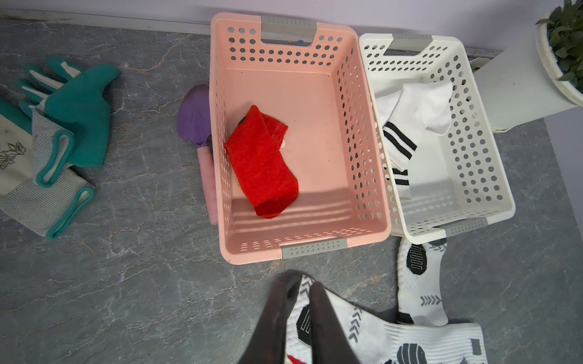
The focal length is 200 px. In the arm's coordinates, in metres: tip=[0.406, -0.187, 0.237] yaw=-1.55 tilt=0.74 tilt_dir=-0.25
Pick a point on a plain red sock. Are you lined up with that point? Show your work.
Plain red sock: pixel (262, 163)
Spot straight below the gripper: (265, 259)
Error right in the picture ≈ -0.003 m
Error up in the picture ≈ 0.117 m
Picture right, in the arm's axes = (cos(yaw), sin(yaw)) = (cos(-1.55), sin(-1.55)) = (0.021, -1.000)
Picture up, in the arm's axes = (-sin(yaw), cos(yaw)) = (1.000, 0.021)
Move = error right * picture right + error up * picture up = -0.003 * (0.021, -1.000) + 0.117 * (1.000, 0.021) = (0.117, 0.005) m
Goal = tip + move = (0.406, -0.187) + (0.117, 0.005) = (0.523, -0.182) m
Length of the move = sqrt(0.117^2 + 0.005^2) = 0.117 m
Lined up (within 0.02 m)? 0.117 >= 0.02, so no
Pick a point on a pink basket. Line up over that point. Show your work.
Pink basket: pixel (312, 247)
Spot straight below the gripper: (265, 259)
Error right in the picture ≈ 0.055 m
Error up in the picture ≈ 0.011 m
Picture right, in the arm's axes = (cos(yaw), sin(yaw)) = (cos(-1.55), sin(-1.55)) = (0.021, -1.000)
Picture up, in the arm's axes = (-sin(yaw), cos(yaw)) = (1.000, 0.021)
Move = error right * picture right + error up * picture up = 0.055 * (0.021, -1.000) + 0.011 * (1.000, 0.021) = (0.012, -0.055) m
Goal = tip + move = (0.406, -0.187) + (0.012, -0.055) = (0.418, -0.242) m
Length of the move = sqrt(0.012^2 + (-0.055)^2) = 0.056 m
Lined up to begin with (within 0.02 m)? 0.056 >= 0.02, so no
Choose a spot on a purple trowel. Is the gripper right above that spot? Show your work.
Purple trowel: pixel (195, 119)
Spot straight below the gripper: (265, 259)
Error right in the picture ≈ -0.100 m
Error up in the picture ≈ 0.176 m
Picture right, in the arm's axes = (cos(yaw), sin(yaw)) = (cos(-1.55), sin(-1.55)) = (0.021, -1.000)
Picture up, in the arm's axes = (-sin(yaw), cos(yaw)) = (1.000, 0.021)
Move = error right * picture right + error up * picture up = -0.100 * (0.021, -1.000) + 0.176 * (1.000, 0.021) = (0.174, 0.104) m
Goal = tip + move = (0.406, -0.187) + (0.174, 0.104) = (0.580, -0.083) m
Length of the move = sqrt(0.174^2 + 0.104^2) = 0.203 m
Lined up (within 0.02 m)? 0.203 >= 0.02, so no
